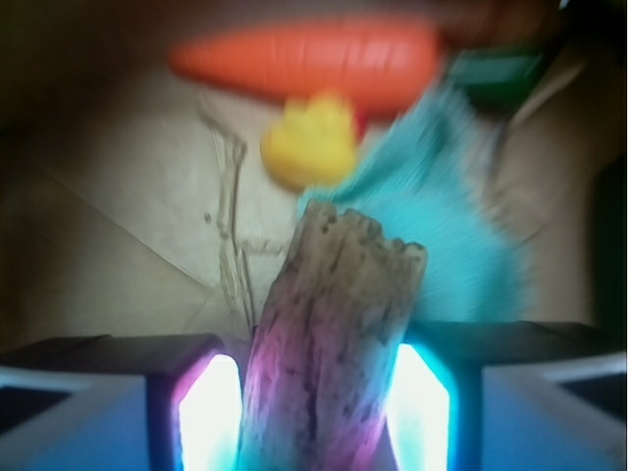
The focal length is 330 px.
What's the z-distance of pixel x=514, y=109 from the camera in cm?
About 10.9 centimeters.

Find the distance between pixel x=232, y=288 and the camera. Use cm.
About 12.2 centimeters.

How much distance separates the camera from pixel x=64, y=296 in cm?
About 12.3 centimeters.

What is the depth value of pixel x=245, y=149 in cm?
About 12.5 centimeters.

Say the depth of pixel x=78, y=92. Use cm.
About 12.3 centimeters.

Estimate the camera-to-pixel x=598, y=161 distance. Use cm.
About 11.8 centimeters.

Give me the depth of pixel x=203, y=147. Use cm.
About 12.5 centimeters.

